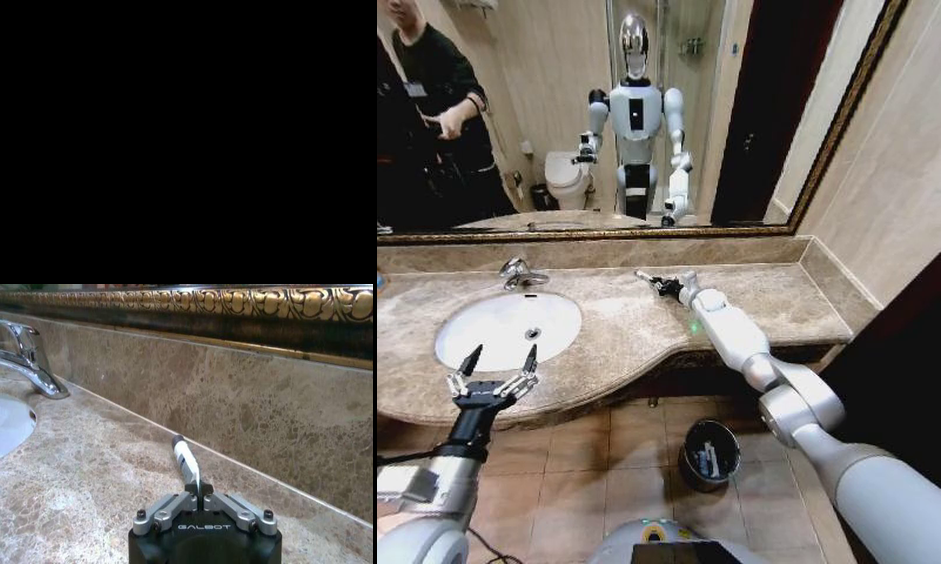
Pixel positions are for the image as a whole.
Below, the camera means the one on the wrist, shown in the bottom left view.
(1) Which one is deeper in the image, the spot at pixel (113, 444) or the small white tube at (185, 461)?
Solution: spot at pixel (113, 444)
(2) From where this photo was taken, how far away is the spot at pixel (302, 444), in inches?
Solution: 9.2
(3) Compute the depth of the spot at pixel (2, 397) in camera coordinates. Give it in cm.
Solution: 47.1
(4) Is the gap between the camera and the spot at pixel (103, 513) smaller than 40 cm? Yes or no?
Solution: yes
